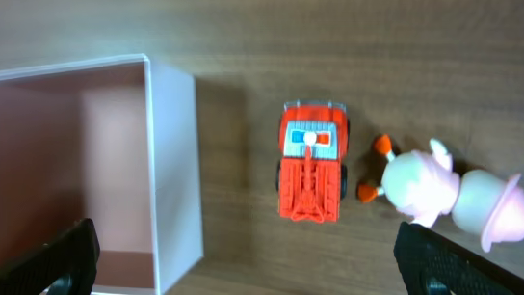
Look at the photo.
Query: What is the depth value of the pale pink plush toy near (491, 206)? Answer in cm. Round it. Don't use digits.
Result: twenty-three centimetres
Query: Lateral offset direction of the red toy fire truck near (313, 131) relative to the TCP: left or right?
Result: right
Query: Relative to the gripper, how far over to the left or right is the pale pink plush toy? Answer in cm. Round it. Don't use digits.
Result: seventeen centimetres right
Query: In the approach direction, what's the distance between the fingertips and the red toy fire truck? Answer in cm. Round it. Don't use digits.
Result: fourteen centimetres
